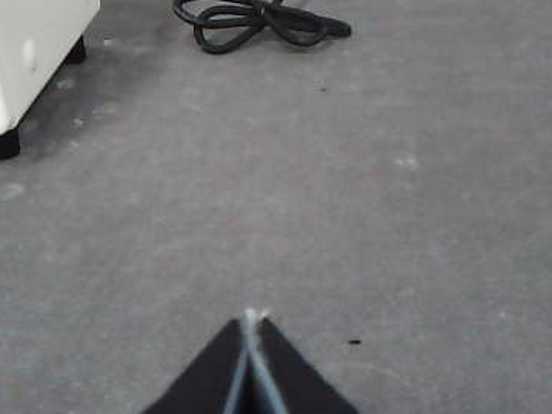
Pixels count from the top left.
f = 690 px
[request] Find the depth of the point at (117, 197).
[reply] 37.4 centimetres, roughly.
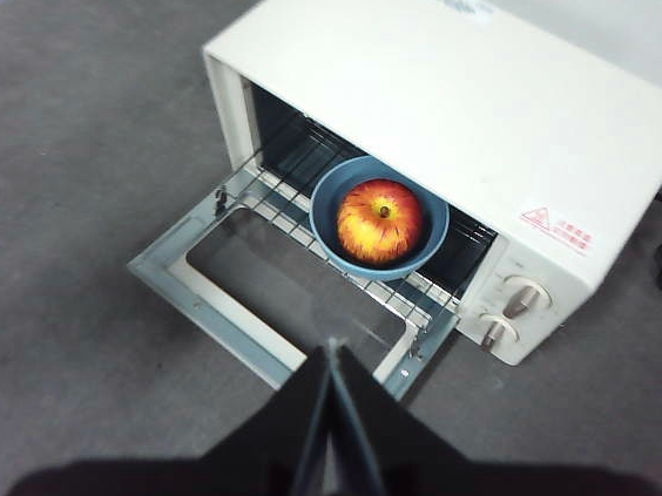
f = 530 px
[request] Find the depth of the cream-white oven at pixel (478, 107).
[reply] 41.9 centimetres, roughly.
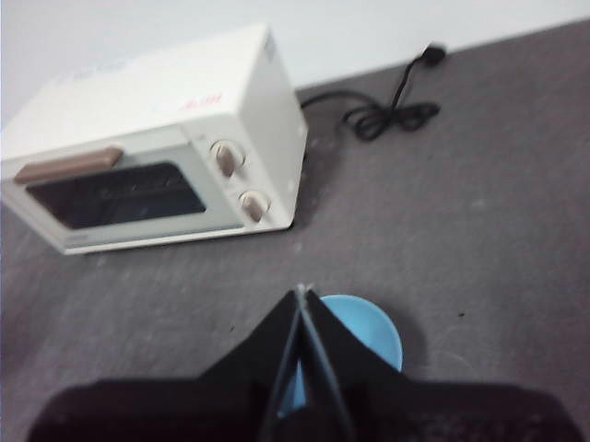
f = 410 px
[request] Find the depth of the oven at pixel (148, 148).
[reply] 44.8 centimetres, roughly.
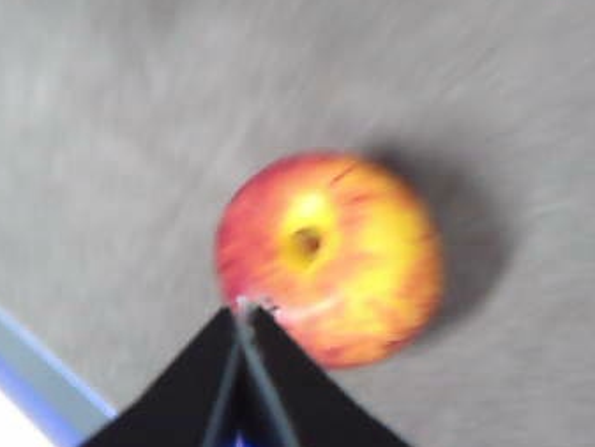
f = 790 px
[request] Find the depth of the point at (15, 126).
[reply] 39.5 centimetres, roughly.
